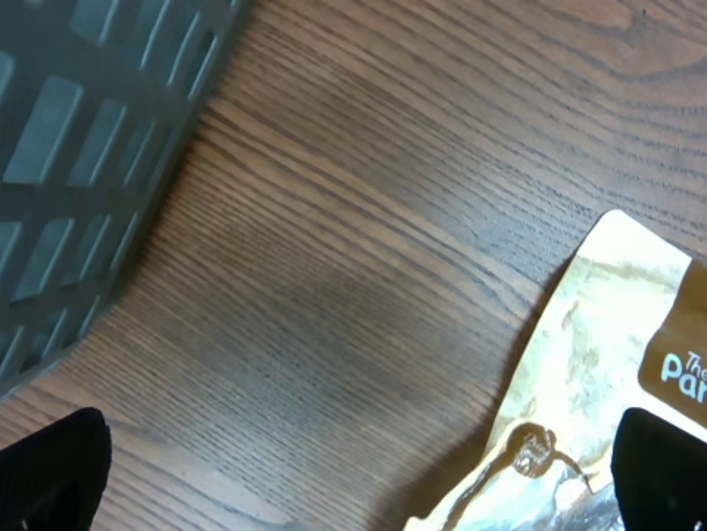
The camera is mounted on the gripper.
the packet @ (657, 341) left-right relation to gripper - Right
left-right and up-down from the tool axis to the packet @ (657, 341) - 12.7 cm to the right and 4.3 cm down
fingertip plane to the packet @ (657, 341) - 9.4 cm
